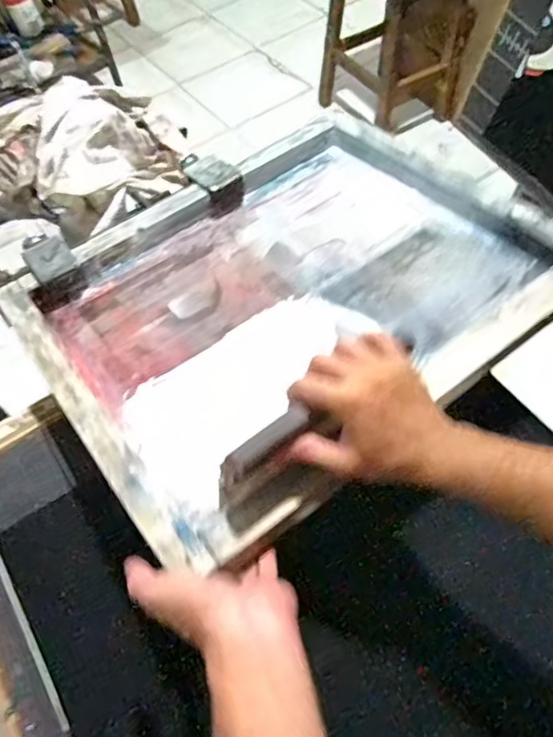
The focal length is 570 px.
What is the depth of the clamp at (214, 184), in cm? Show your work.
Opposite edges: (190, 153), (230, 212)
Actual size ≈ 10.1 cm
Size in the image = √((230 - 190)² + (212 - 153)²) = 71 px
Depth = focal length · actual size / size in the image = 570 · 10.1 / 71 = 81.1 cm
